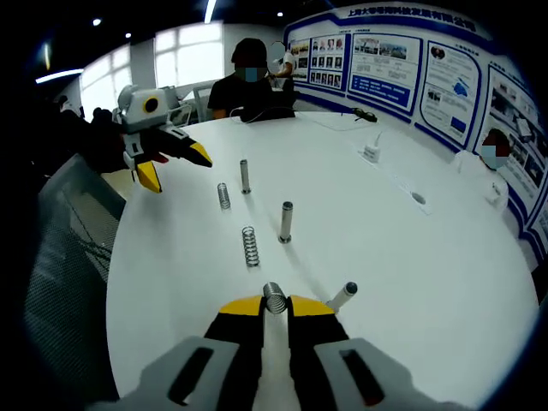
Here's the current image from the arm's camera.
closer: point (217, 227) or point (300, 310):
point (300, 310)
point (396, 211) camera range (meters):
0.278
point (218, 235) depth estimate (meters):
0.231
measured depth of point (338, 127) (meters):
0.626
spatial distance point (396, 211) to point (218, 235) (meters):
0.302
